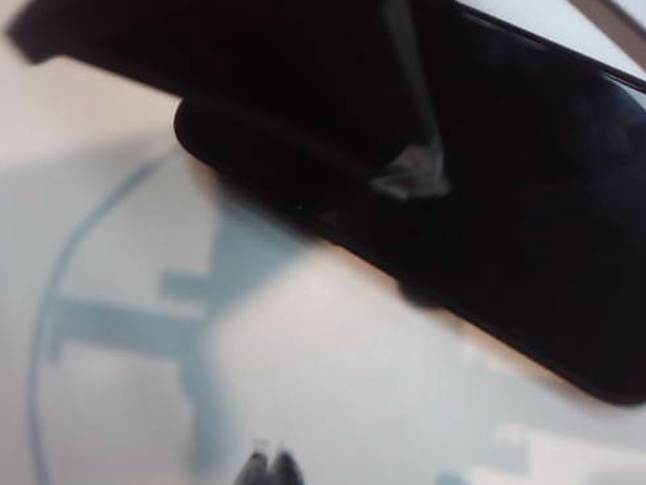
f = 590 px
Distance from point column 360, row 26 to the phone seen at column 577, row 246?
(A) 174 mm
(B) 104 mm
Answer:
(B)
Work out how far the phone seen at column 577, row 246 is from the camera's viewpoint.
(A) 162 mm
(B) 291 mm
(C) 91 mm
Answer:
(A)
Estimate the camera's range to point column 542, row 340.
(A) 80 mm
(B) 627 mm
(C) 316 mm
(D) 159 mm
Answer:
(D)
